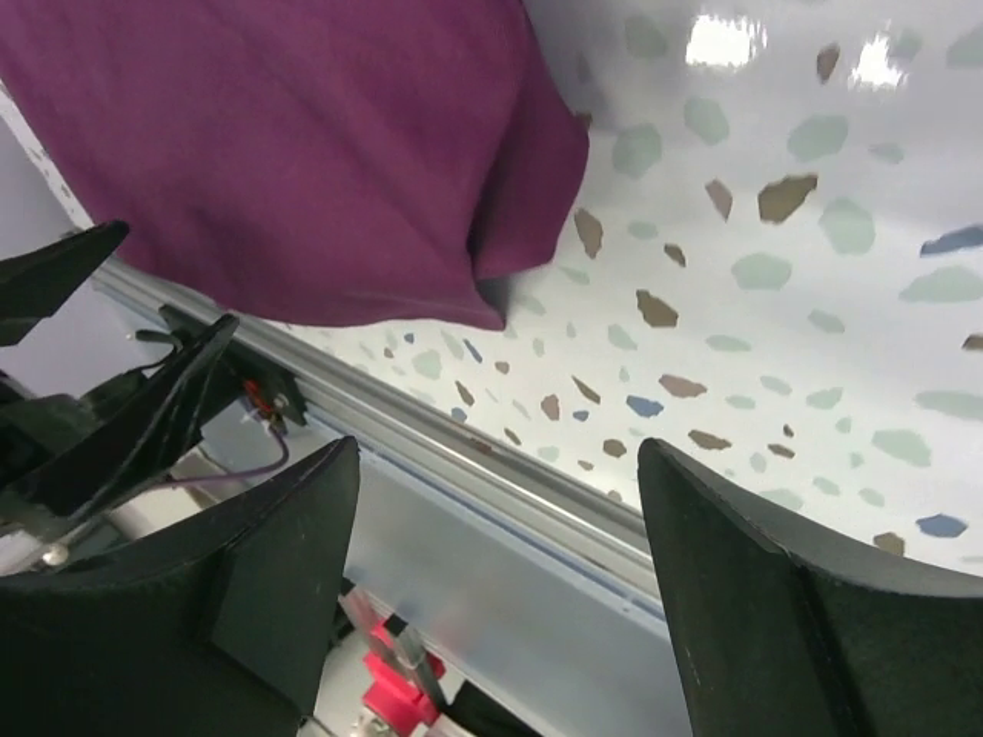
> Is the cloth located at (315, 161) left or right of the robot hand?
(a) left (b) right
a
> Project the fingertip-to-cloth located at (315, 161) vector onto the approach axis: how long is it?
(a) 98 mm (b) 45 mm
a
